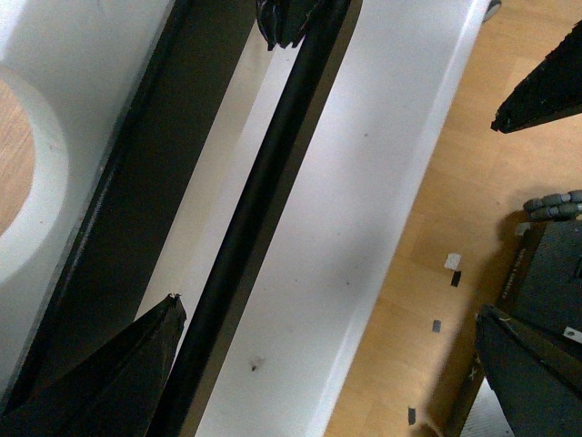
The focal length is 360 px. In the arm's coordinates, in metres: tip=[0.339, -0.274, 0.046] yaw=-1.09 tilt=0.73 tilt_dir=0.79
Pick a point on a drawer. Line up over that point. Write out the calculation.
Drawer: at (354, 228)
Going straight down, the gripper lands at: (358, 292)
Error right in the picture ≈ -0.002 m
Error up in the picture ≈ 0.043 m
Picture right, in the arm's axes = (cos(yaw), sin(yaw)) = (cos(-1.09), sin(-1.09)) = (0.462, -0.887)
Picture up, in the arm's axes = (-sin(yaw), cos(yaw)) = (0.887, 0.462)
Move = error right × picture right + error up × picture up = -0.002 × (0.462, -0.887) + 0.043 × (0.887, 0.462) = (0.037, 0.022) m
Goal = tip + move = (0.339, -0.274) + (0.037, 0.022) = (0.376, -0.252) m
Length of the move = √(0.037² + 0.022²) = 0.043 m
Lined up before moving (within 0.02 m)? 0.043 ≥ 0.02, so no
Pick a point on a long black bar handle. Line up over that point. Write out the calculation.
Long black bar handle: at (244, 228)
Going straight down, the gripper lands at: (358, 292)
Error right in the picture ≈ -0.016 m
Error up in the picture ≈ 0.017 m
Picture right, in the arm's axes = (cos(yaw), sin(yaw)) = (cos(-1.09), sin(-1.09)) = (0.462, -0.887)
Picture up, in the arm's axes = (-sin(yaw), cos(yaw)) = (0.887, 0.462)
Move = error right × picture right + error up × picture up = -0.016 × (0.462, -0.887) + 0.017 × (0.887, 0.462) = (0.008, 0.022) m
Goal = tip + move = (0.339, -0.274) + (0.008, 0.022) = (0.347, -0.252) m
Length of the move = √(0.008² + 0.022²) = 0.023 m
Lined up before moving (within 0.02 m)? 0.023 ≥ 0.02, so no
